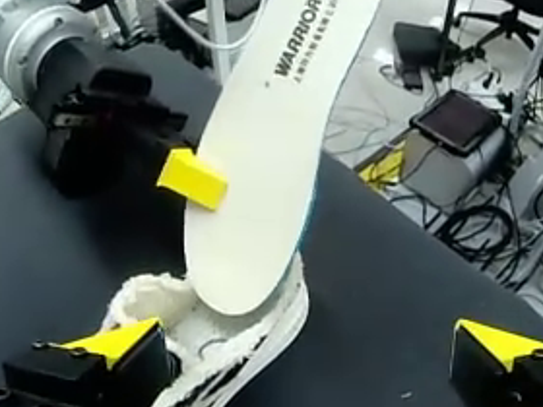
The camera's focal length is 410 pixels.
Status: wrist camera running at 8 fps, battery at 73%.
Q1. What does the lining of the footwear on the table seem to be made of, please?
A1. Fluffy fleece or faux fur

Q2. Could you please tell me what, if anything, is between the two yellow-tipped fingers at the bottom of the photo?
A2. The left finger is beside a white fleecy shoe, but the fingers don't appear to be gripping anything between them.

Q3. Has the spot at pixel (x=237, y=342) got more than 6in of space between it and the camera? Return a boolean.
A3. true

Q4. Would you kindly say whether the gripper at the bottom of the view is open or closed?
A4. Wide open

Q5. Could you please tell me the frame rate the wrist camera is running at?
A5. The wrist camera is running at 8 fps.

